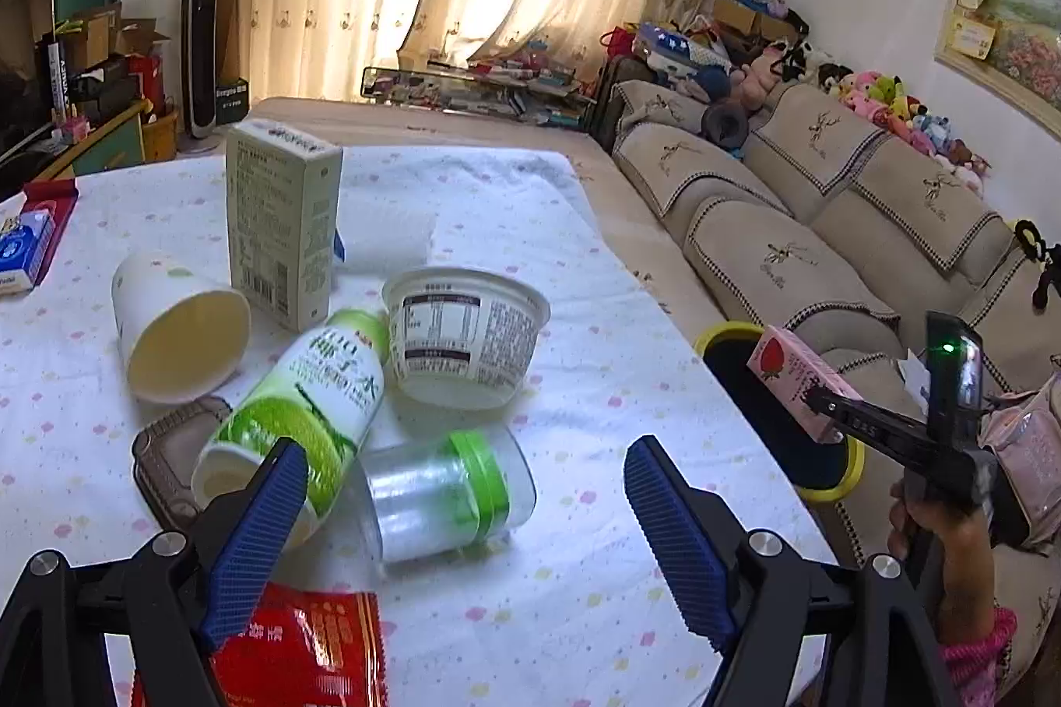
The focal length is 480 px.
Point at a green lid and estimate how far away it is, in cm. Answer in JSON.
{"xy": [480, 486], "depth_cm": 19.1}
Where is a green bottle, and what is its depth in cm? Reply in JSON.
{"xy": [302, 410], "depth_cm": 17.0}
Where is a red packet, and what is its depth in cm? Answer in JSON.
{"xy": [302, 663], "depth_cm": 14.2}
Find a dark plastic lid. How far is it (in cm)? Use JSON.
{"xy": [173, 461], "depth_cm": 18.6}
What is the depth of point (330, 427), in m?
0.175
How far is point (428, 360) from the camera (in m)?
0.229
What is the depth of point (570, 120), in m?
2.446
